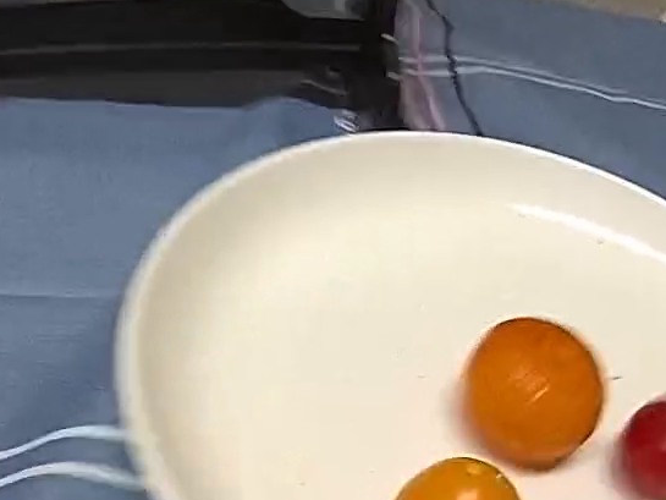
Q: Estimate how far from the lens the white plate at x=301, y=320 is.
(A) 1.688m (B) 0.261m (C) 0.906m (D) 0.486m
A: (B) 0.261m
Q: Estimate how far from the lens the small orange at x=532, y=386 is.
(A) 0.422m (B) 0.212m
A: (B) 0.212m
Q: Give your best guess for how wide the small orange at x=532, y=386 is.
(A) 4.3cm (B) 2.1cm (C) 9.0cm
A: (A) 4.3cm
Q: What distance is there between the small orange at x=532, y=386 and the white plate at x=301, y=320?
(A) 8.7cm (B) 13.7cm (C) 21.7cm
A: (A) 8.7cm
